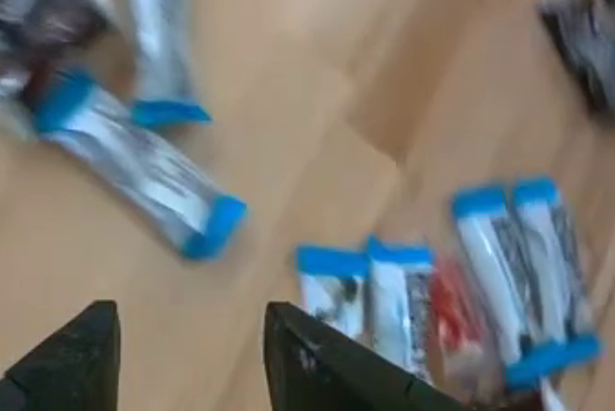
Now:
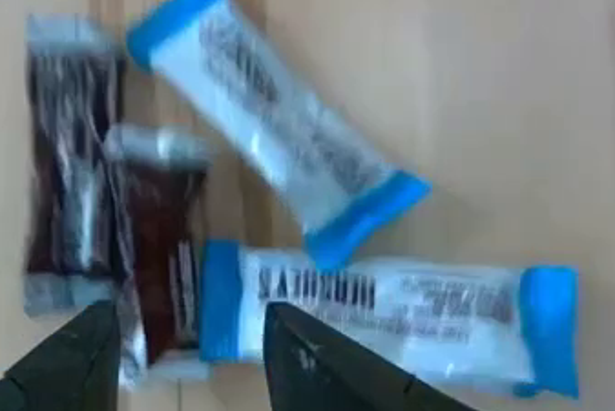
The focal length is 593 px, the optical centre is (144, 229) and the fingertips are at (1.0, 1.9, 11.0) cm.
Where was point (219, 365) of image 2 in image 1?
[37, 139]
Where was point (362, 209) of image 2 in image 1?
[177, 107]
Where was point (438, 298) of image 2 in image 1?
[180, 175]
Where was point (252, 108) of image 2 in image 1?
[159, 14]
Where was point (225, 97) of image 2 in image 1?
out of view
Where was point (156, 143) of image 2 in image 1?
out of view
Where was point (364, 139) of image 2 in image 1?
[196, 80]
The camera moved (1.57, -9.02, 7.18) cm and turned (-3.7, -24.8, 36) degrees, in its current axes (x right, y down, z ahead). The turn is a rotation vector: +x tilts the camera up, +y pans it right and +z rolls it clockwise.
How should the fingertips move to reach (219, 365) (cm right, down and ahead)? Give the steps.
Same point in image 1: (37, 139)
Lens distortion: small
Without the rotation = (37, 139) rotated by (3.7, 24.8, -36) degrees = (236, 103)
Shift in y = 103 - 365 = -262 px
Pixels from centre = 103 - 229 = -126 px
Depth = (focal length · move down - pixels from centre · move ahead) / shift = (593 · (-9.02) - (-126) · 7.18) / (-262) = (-5348.86 - (-904.68)) / (-262) = -4444.18 / (-262) = 17.0 cm
Right of the camera = (x - centre x) · depth / focal length = (219 - 144) · 17.0 / 593 = 2.2 cm
Down from the camera = (y - centre y) · depth / focal length = (365 - 229) · 17.0 / 593 = 3.9 cm
Offset = (right, down, depth) - fingertips = (2.2, 3.9, 17.0) - (1.0, 1.9, 11.0) = (1.2, 2.0, 6.0) cm
Is that point where the fingertips would close? no
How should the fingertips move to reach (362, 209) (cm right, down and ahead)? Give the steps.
Same point in image 1: (177, 107)
Lens distortion: small
Without the rotation = (177, 107) rotated by (3.7, 24.8, -36) degrees = (337, -25)
Shift in y = -25 - 209 = -234 px
Pixels from centre = -25 - 229 = -254 px
Depth = (focal length · move down - pixels from centre · move ahead) / shift = (593 · (-9.02) - (-254) · 7.18) / (-234) = (-5348.86 - (-1823.72)) / (-234) = -3525.14 / (-234) = 15.1 cm
Right of the camera = (x - centre x) · depth / focal length = (362 - 144) · 15.1 / 593 = 5.6 cm
Down from the camera = (y - centre y) · depth / focal length = (209 - 229) · 15.1 / 593 = -0.5 cm
Offset = (right, down, depth) - fingertips = (5.6, -0.5, 15.1) - (1.0, 1.9, 11.0) = (4.6, -2.4, 4.1) cm
Is that point where the fingertips would close? no
